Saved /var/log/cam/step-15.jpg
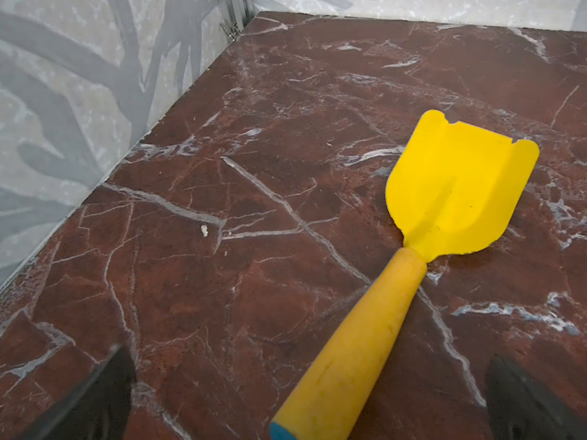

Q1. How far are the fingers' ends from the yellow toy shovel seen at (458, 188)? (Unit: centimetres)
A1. 15.4 centimeters.

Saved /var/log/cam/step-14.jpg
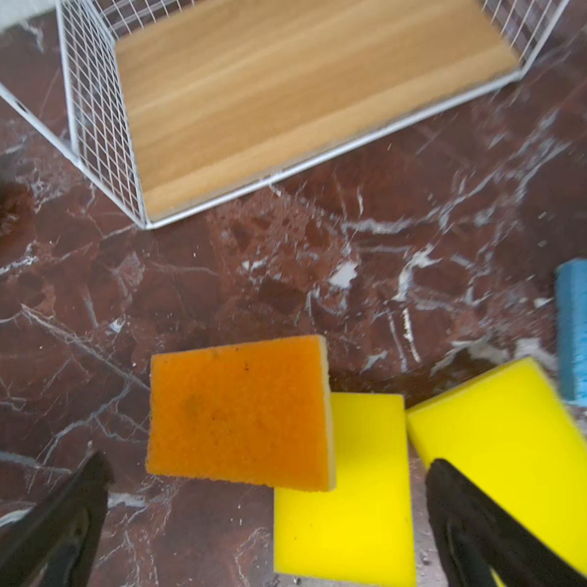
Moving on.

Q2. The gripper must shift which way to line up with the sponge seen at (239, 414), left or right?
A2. Left.

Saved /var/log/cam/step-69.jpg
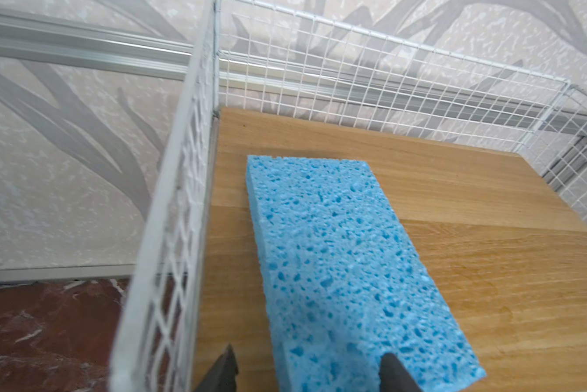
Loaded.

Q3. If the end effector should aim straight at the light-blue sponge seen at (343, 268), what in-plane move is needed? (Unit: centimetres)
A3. 1.7 centimeters to the right and 0.7 centimeters up.

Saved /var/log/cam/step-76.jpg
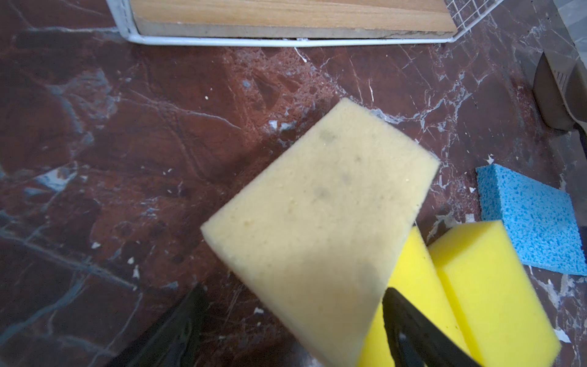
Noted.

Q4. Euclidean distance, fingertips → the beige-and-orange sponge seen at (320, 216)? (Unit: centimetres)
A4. 3.9 centimeters.

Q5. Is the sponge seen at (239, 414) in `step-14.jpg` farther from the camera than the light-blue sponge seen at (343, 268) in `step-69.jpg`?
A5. Yes.

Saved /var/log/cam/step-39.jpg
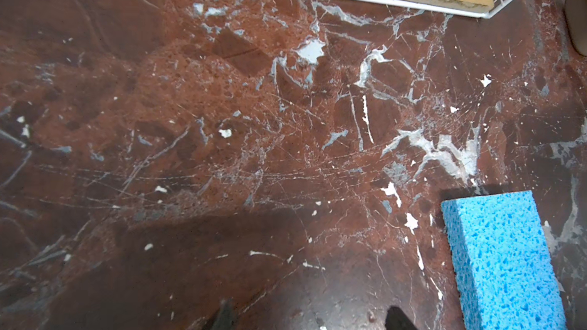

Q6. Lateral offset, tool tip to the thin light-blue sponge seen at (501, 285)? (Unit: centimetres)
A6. 12.8 centimeters to the right.

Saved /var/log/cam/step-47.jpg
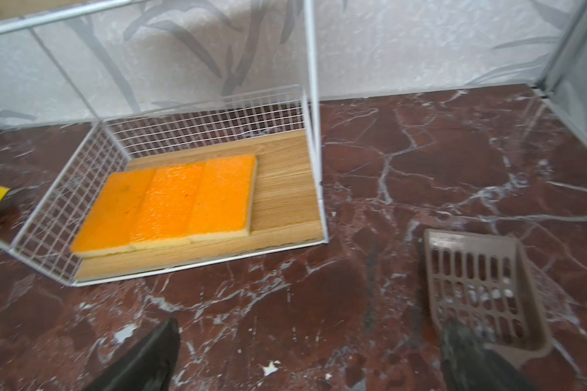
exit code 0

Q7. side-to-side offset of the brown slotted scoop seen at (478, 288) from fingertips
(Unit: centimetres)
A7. 17.0 centimeters to the right.

